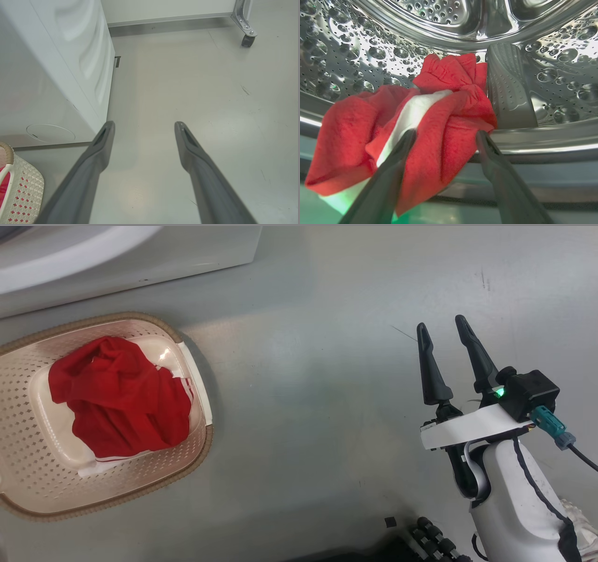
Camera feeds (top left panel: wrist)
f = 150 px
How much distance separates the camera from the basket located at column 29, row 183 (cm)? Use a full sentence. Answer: Looking through the camera, the basket located at column 29, row 183 is about 29.5 cm away.
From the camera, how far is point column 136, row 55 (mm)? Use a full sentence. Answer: Point column 136, row 55 sits 662 mm from the camera.
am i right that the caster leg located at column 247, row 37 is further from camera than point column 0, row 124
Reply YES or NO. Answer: YES.
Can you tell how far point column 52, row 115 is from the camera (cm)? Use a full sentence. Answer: The depth of point column 52, row 115 is 28.4 cm.
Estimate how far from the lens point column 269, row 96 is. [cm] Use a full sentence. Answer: From the viewpoint of this photo, point column 269, row 96 is 48.2 cm away.
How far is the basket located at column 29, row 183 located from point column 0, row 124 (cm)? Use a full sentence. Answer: The vector from the basket located at column 29, row 183 to point column 0, row 124 has a length of 14.0 cm.
